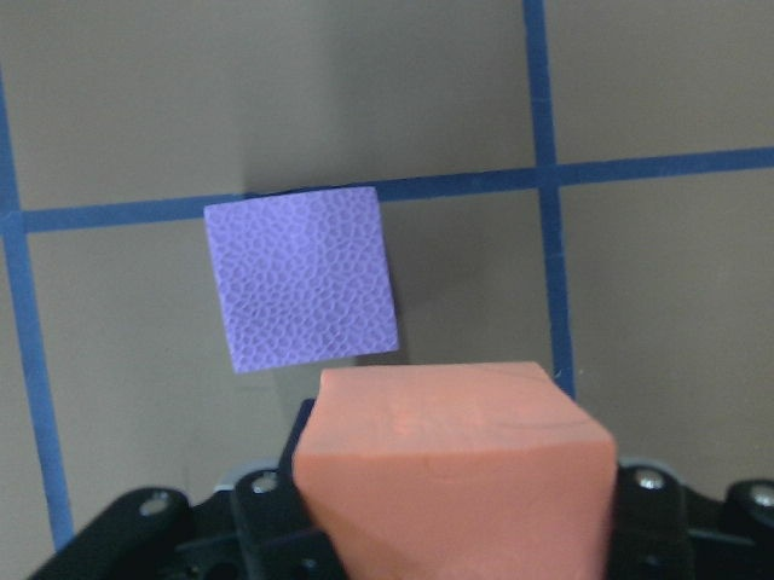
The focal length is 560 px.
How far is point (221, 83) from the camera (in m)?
0.229
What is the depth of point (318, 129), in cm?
23.0
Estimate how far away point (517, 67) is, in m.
0.235
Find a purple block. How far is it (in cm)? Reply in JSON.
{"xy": [299, 262], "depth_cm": 20.3}
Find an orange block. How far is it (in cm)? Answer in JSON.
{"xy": [450, 471], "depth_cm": 11.0}
